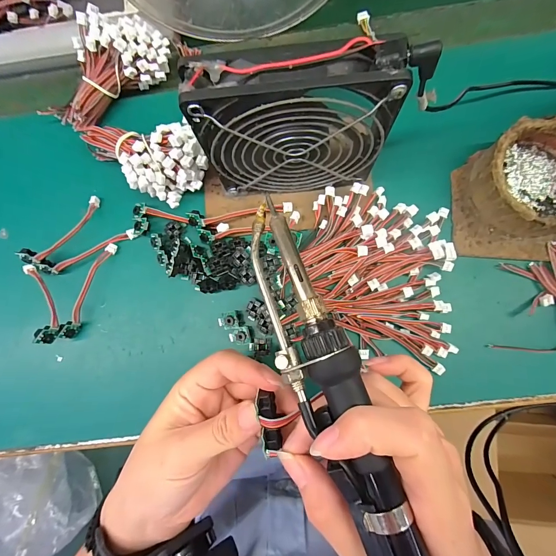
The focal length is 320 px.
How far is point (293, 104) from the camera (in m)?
0.198
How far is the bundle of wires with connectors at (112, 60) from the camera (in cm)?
27.7
